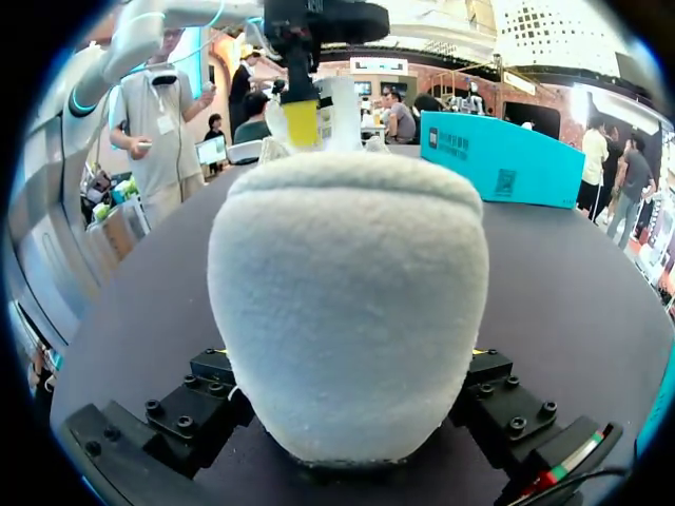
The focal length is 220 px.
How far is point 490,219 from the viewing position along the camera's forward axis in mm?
264

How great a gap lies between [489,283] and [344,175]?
182 mm

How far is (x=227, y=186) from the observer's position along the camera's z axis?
1.561 feet

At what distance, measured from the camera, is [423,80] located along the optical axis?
4.52 m

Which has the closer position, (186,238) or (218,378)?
(218,378)

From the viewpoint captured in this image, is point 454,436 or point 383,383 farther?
point 454,436

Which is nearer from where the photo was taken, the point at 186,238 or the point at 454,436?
the point at 454,436

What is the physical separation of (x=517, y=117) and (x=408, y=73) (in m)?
3.27

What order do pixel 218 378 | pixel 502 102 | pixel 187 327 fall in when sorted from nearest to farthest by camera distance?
1. pixel 218 378
2. pixel 187 327
3. pixel 502 102

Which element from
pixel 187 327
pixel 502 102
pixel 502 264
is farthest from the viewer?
pixel 502 102

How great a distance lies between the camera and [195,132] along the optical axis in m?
2.54

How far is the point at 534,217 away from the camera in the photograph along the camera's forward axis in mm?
271

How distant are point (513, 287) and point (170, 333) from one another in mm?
308

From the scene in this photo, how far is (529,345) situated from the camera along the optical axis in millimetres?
115

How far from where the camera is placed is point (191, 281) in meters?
0.19

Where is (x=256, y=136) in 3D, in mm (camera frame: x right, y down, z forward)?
(-744, -958, 1427)

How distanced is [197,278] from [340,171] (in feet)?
0.74

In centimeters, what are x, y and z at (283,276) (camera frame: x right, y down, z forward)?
(-1.3, 0.3, 4.1)

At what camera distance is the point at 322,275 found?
0.04m

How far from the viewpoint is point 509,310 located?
0.14 m

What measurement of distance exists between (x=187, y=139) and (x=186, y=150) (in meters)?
0.06

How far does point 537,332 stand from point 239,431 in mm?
215

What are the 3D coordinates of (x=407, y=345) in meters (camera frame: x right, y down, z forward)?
(0.012, 0.018, 0.043)
